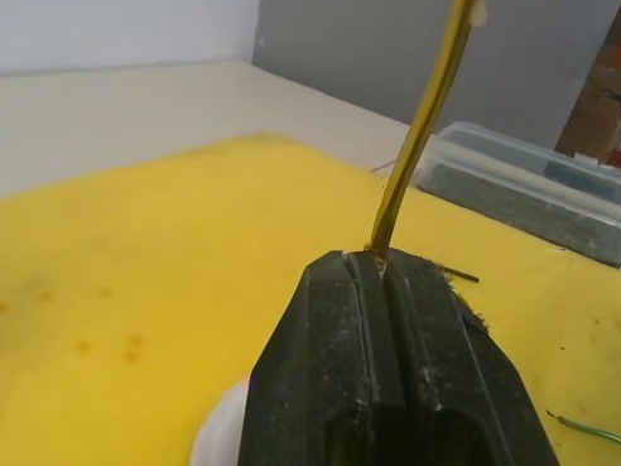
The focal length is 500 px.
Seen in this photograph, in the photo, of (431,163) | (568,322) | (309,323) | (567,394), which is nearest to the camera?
(309,323)

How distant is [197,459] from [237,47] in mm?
807

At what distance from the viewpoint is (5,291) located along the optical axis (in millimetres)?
249

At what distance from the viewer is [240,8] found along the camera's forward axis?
32.92 inches

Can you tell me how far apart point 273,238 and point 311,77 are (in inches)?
23.39

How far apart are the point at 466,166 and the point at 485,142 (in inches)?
5.44

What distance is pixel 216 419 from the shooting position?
0.656ft

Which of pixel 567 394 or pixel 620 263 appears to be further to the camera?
pixel 620 263

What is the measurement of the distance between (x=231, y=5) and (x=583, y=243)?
66.2cm

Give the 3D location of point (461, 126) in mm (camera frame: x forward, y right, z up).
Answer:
(568, 174, 122)

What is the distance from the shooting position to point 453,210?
445 millimetres

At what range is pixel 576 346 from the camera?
11.85 inches

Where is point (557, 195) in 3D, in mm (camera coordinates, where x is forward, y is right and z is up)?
(419, 212, 32)

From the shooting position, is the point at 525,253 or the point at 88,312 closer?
the point at 88,312

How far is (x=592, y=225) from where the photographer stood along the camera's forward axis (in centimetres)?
41.3

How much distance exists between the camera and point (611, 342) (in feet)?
1.02

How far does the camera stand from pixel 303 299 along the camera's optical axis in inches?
2.77

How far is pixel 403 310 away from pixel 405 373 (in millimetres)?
10

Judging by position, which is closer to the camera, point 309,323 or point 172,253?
point 309,323

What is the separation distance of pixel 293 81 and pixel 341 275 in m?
0.86

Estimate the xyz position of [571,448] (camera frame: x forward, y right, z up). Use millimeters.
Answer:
(230, 123, -102)

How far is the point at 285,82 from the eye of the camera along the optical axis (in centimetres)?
81.2

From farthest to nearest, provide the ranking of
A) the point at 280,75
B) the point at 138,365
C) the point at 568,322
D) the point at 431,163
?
the point at 280,75
the point at 431,163
the point at 568,322
the point at 138,365
